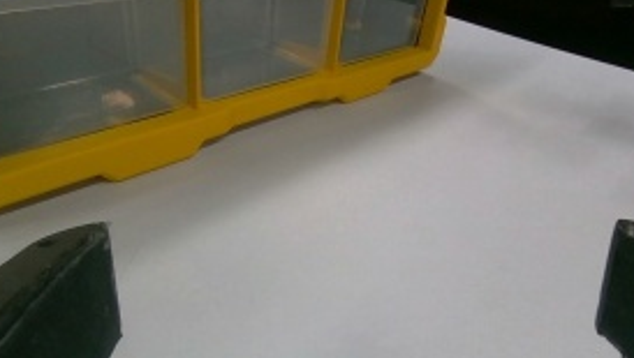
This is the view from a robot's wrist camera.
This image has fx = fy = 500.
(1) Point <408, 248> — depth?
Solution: approximately 9.9 in
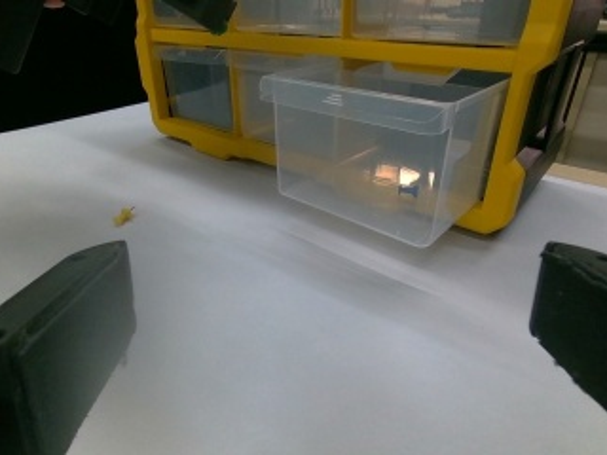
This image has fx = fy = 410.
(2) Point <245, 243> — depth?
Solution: approximately 11.0 in
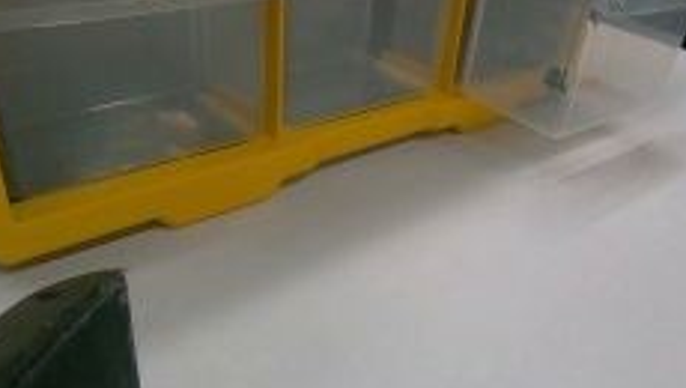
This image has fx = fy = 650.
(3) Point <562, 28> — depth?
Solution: approximately 12.6 in
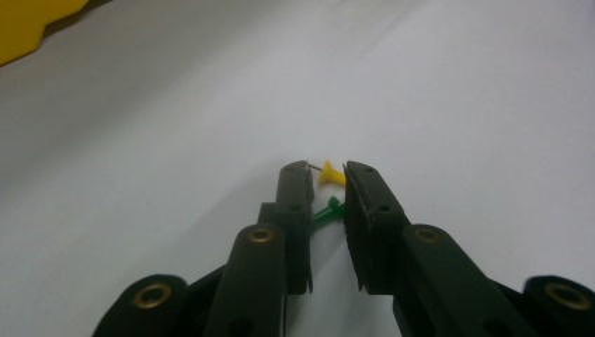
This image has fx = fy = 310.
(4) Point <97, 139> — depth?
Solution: approximately 4.6 in
